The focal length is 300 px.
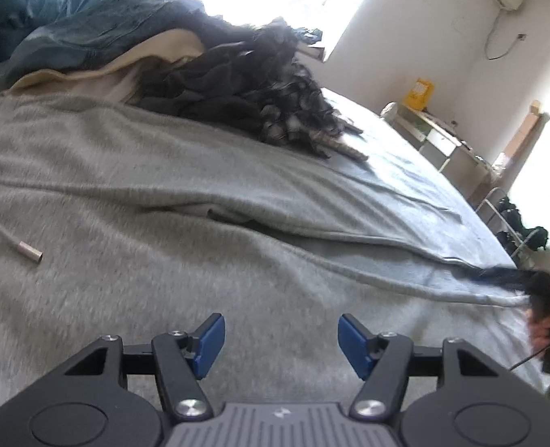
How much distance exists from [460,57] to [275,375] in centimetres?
295.8

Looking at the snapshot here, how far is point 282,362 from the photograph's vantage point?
179 mm

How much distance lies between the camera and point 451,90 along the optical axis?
7.240ft

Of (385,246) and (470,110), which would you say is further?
(470,110)

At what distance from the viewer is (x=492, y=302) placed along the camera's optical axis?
0.384 meters

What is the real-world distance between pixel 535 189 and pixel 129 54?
7.501 ft

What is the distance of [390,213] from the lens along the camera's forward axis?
0.453 metres

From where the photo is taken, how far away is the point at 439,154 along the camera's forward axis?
185.6cm

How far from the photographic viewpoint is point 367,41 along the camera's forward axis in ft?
6.513

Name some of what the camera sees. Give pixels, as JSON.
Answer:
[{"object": "pale grey sheet", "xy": [420, 183]}]

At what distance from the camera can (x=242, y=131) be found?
1.603 ft

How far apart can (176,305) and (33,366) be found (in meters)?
0.099

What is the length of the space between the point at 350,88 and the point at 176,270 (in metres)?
2.412

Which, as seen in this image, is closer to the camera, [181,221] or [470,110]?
[181,221]

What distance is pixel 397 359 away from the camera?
7.9cm

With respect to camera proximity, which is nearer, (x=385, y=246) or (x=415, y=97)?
(x=385, y=246)

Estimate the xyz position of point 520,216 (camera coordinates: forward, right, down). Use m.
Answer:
(1.448, 1.556, -0.084)

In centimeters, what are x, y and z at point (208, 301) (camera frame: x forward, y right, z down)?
(19.0, -4.4, 5.0)
